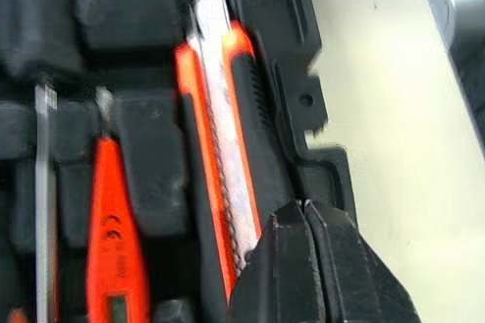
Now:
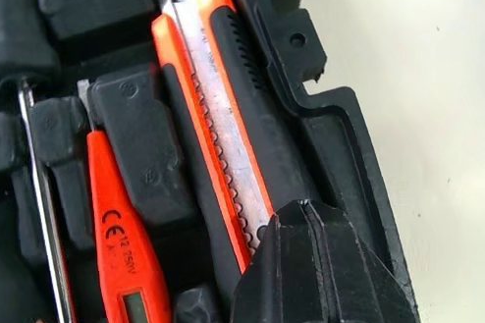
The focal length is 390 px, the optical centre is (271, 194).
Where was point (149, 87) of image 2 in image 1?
[168, 111]
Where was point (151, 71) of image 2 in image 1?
[172, 97]
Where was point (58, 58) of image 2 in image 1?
[84, 65]
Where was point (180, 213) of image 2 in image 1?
[176, 229]
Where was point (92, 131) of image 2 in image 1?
[107, 138]
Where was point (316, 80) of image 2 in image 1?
[316, 138]
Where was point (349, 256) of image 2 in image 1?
on the gripper
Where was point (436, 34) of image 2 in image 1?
[416, 115]
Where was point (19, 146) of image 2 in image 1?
[31, 139]
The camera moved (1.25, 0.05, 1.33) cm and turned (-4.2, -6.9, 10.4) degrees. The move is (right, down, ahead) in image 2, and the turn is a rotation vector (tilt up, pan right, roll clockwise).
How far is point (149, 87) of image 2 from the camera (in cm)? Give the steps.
In image 1: (168, 111)
Lens distortion: small
Without the rotation = (168, 111) rotated by (4.2, 6.9, -10.4) degrees = (200, 99)
Parallax in x = 200 - 149 = 51 px
Pixels from centre = 200 - 271 = -71 px
Depth = (focal length * move right - pixels from centre * move ahead) / parallax = (390 * 1.25 - (-71) * 1.33) / 51 = (487.5 - (-94.43)) / 51 = 581.93 / 51 = 11.4 cm
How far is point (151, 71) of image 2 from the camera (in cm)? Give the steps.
In image 1: (172, 97)
Lens distortion: small
Without the rotation = (172, 97) rotated by (4.2, 6.9, -10.4) degrees = (201, 84)
Parallax in x = 201 - 151 = 50 px
Pixels from centre = 201 - 271 = -70 px
Depth = (focal length * move right - pixels from centre * move ahead) / parallax = (390 * 1.25 - (-70) * 1.33) / 50 = (487.5 - (-93.1)) / 50 = 580.6 / 50 = 11.6 cm
